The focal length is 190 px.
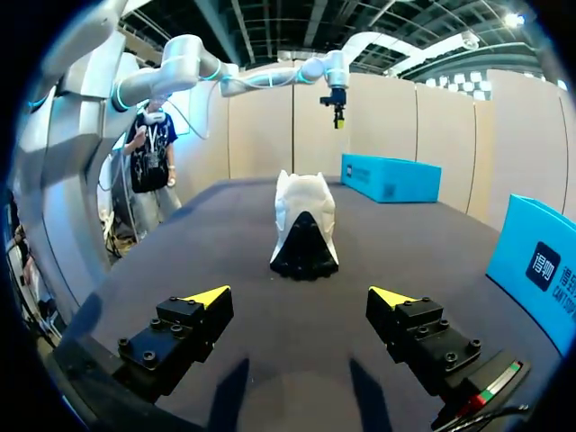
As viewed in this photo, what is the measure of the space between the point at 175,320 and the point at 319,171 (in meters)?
1.921

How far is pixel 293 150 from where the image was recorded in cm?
176.5

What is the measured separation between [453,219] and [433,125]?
6.258 feet

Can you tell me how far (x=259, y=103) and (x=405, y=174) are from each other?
5.613ft

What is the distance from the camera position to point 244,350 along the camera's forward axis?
13.4 centimetres

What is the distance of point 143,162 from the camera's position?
40.48 inches

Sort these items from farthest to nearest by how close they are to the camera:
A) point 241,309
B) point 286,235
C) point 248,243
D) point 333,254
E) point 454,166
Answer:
point 454,166, point 248,243, point 333,254, point 286,235, point 241,309

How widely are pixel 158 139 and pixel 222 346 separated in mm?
1668

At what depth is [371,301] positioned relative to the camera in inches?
4.14

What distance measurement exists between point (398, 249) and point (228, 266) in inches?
11.01

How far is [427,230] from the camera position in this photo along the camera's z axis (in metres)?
0.371

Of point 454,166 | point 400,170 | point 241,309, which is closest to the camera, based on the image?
point 241,309

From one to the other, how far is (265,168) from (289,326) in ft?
6.184

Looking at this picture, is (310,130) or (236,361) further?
(310,130)

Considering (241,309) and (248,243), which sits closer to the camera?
(241,309)

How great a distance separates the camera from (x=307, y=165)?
6.030 feet

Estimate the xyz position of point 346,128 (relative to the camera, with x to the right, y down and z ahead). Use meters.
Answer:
(0.484, -0.994, 1.810)

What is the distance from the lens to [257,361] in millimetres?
125

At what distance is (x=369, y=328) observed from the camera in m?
0.156

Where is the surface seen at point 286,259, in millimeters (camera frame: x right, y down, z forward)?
(-18, 49, 238)

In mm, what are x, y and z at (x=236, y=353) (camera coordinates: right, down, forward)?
(-56, 116, 130)

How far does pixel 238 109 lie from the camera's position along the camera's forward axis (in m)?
1.727

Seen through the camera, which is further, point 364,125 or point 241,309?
point 364,125
